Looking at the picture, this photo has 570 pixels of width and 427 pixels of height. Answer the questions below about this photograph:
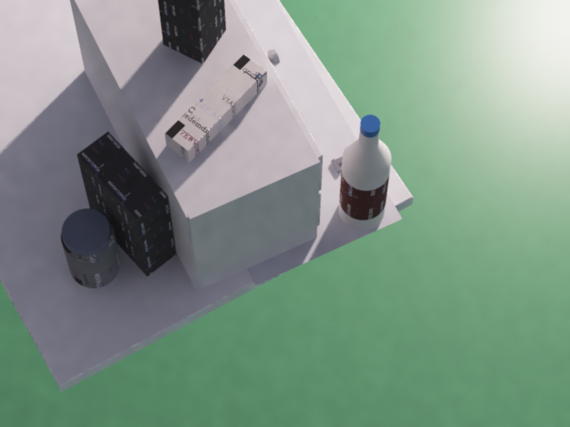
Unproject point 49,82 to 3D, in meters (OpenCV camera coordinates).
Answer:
(-0.402, -0.223, 2.878)

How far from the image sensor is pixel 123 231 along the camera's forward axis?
2.653 meters

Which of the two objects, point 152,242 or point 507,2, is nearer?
point 152,242

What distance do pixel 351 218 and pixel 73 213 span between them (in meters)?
0.450

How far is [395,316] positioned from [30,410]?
2.454 feet

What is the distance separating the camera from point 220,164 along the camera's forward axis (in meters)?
2.506

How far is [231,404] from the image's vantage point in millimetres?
3315

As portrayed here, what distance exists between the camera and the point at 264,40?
9.559ft

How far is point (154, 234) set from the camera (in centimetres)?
261.6

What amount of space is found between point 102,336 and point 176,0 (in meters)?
0.574

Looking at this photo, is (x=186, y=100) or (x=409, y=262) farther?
(x=409, y=262)

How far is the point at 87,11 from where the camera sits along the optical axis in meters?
2.619

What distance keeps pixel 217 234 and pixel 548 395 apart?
1038 mm

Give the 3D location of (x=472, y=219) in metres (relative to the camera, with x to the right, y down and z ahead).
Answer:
(0.388, 0.013, 3.486)

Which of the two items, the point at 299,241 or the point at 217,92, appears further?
the point at 299,241

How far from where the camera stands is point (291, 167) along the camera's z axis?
250.4 cm

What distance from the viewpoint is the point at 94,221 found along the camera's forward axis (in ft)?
8.571
